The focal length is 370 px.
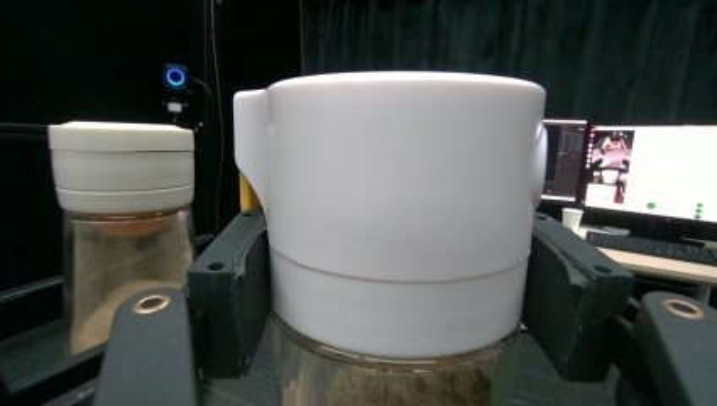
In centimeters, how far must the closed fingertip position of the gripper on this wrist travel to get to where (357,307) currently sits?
4.7

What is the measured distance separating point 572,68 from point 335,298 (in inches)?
105.06

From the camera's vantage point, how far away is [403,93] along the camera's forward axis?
58 millimetres

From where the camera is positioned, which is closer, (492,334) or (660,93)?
(492,334)

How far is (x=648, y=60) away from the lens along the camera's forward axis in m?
2.04

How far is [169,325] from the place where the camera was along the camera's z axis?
0.06m

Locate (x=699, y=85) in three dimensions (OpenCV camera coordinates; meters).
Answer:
(1.807, -0.621, 1.937)

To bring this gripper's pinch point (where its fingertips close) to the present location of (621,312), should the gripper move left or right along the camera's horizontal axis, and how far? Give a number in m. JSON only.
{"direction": "right", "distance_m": 0.041}

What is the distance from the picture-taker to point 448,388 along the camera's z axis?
0.233ft

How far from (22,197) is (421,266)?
1.07 m

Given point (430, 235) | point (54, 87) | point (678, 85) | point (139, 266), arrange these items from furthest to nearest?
point (678, 85), point (54, 87), point (139, 266), point (430, 235)

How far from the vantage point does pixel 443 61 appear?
2.58 m

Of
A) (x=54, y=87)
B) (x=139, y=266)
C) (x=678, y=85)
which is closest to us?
(x=139, y=266)

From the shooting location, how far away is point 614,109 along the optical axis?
7.009 feet

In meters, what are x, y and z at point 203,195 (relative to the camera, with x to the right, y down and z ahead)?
(-0.526, -0.025, 1.254)

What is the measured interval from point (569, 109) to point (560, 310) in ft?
8.48

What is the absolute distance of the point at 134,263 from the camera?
0.511ft

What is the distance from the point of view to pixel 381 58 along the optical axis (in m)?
2.76

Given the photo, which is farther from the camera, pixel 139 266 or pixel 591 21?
pixel 591 21

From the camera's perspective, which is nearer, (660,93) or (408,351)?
(408,351)

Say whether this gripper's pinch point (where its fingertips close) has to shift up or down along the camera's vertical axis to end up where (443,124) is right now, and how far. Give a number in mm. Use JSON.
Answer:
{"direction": "up", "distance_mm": 19}

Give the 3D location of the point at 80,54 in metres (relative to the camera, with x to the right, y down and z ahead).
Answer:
(-0.702, -0.374, 0.923)

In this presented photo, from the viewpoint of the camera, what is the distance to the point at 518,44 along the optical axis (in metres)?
2.36

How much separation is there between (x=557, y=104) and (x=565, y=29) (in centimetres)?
44.8

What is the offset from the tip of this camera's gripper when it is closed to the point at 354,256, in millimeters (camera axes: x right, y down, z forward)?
(-9, 3, -47)

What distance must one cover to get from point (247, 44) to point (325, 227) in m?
1.26
